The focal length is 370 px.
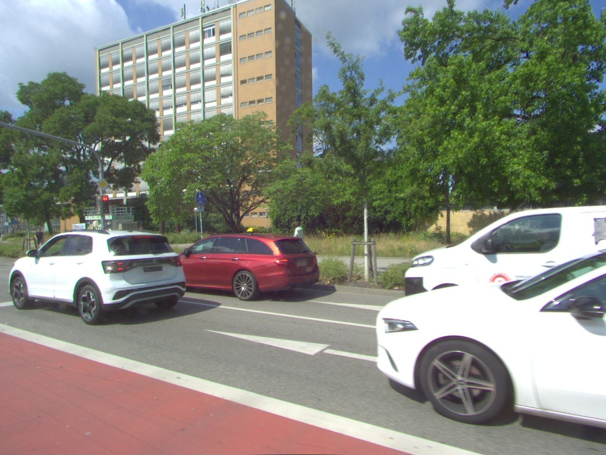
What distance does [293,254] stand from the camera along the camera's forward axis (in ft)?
27.2

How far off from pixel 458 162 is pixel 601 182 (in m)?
6.12

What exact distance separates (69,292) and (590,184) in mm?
18193

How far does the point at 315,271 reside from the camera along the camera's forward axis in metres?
9.09

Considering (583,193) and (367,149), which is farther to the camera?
(583,193)

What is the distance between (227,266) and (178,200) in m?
16.3

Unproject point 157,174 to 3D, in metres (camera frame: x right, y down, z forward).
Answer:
(-7.88, -2.75, 19.99)

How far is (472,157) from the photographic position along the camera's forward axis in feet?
40.9

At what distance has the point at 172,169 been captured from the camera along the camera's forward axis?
60.8ft

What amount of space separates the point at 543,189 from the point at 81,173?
151 ft

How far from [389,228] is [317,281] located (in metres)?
20.8

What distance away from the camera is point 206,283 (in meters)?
9.00

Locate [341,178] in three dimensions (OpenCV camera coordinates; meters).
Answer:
(1.03, -1.26, 9.95)

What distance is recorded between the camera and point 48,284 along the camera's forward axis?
271 inches

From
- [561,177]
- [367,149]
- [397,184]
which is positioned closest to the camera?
[367,149]

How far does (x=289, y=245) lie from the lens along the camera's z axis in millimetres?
8530

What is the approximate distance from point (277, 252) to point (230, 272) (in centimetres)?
130

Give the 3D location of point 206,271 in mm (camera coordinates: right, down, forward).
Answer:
(-2333, 1018, 8928)

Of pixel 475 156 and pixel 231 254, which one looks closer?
pixel 231 254

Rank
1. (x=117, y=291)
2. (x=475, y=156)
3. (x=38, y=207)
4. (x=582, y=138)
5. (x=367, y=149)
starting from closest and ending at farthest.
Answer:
1. (x=117, y=291)
2. (x=367, y=149)
3. (x=475, y=156)
4. (x=582, y=138)
5. (x=38, y=207)

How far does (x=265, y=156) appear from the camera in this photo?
21.3 meters

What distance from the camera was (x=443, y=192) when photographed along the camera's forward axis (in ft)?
50.8

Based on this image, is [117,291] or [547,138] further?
[547,138]
